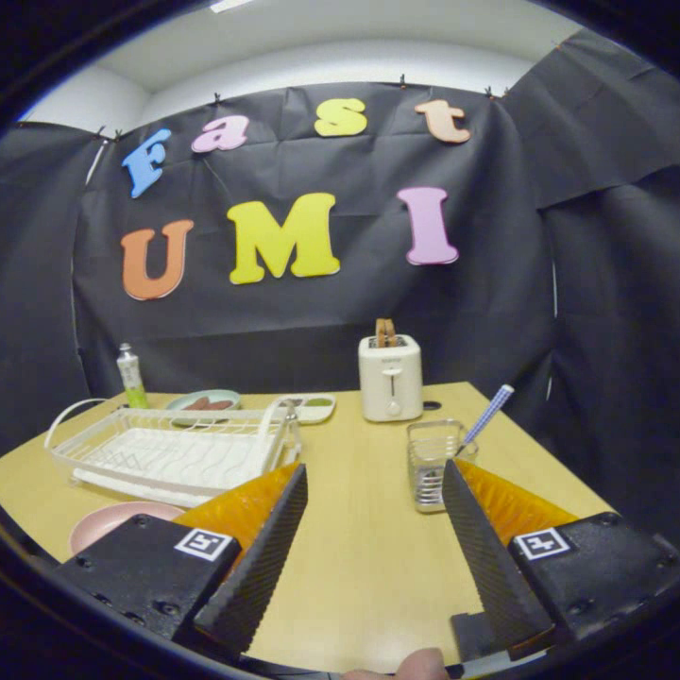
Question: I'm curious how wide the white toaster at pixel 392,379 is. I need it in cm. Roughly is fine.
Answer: 12 cm

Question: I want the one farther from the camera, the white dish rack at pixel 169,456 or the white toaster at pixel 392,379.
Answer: the white toaster

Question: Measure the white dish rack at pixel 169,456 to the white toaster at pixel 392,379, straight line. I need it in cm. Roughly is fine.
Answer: 46 cm

